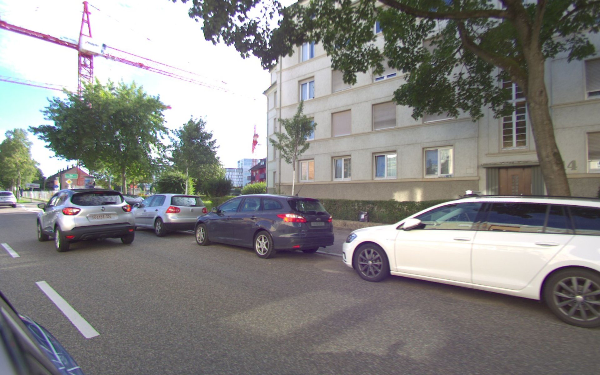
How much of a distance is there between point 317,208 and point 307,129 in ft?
22.7

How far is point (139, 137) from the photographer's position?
28036 millimetres

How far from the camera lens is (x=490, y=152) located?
15444 millimetres

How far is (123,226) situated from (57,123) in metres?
20.9

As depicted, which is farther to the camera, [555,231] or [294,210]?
[294,210]

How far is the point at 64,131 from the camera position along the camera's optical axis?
74.9ft

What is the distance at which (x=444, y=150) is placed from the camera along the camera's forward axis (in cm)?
1732

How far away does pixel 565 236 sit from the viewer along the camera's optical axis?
141 inches

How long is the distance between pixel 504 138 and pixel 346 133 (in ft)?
29.3

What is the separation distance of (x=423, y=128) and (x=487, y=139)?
10.6ft

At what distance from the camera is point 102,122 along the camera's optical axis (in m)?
24.4

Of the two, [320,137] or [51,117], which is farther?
[51,117]

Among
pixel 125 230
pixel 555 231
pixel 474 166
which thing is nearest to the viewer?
pixel 555 231

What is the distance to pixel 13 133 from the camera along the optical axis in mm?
75516

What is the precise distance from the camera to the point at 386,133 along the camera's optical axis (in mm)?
19042

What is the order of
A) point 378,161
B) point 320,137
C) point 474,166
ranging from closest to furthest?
point 474,166 → point 378,161 → point 320,137

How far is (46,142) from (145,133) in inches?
256

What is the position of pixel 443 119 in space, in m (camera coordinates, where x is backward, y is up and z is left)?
(-16.79, 3.52, -7.98)

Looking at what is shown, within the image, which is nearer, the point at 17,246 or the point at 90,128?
the point at 17,246

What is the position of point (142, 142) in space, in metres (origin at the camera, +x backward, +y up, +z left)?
(-25.28, 3.45, 12.44)

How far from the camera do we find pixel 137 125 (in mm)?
25734

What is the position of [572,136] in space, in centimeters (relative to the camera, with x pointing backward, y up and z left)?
(-1339, 210, -1190)

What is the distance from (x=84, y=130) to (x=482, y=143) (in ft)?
88.1
